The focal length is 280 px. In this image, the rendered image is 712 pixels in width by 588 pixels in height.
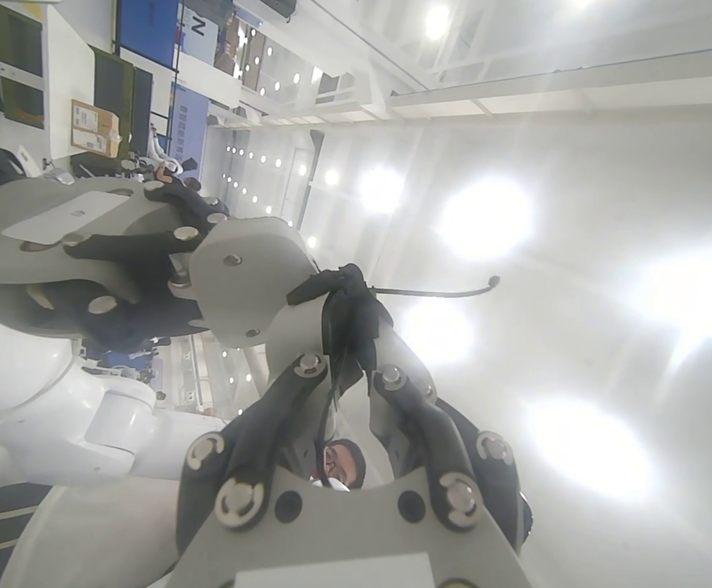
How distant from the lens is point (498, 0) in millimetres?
4205

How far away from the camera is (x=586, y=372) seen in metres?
3.944

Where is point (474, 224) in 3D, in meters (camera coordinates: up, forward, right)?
(1.173, 4.920, 2.027)

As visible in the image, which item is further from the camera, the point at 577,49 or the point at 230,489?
the point at 577,49

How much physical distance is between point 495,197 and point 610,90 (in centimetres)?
171.0

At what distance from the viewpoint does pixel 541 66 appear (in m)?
4.076

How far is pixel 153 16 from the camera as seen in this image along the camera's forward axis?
14.122 feet

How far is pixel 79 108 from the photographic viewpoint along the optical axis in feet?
4.868

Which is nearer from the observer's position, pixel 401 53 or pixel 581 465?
pixel 581 465

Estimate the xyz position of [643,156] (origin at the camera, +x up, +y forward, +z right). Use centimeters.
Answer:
(173.2, 367.3, 365.2)

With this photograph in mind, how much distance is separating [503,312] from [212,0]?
259.62 inches

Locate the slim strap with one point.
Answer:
[436,293]

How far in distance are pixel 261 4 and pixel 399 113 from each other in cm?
273.9

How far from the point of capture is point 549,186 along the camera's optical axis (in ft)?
14.216

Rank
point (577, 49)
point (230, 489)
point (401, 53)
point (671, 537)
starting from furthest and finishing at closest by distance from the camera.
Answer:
point (401, 53)
point (577, 49)
point (671, 537)
point (230, 489)

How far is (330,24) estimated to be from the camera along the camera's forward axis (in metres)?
5.092

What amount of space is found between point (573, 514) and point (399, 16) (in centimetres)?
777.2

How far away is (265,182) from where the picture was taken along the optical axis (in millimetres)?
7352
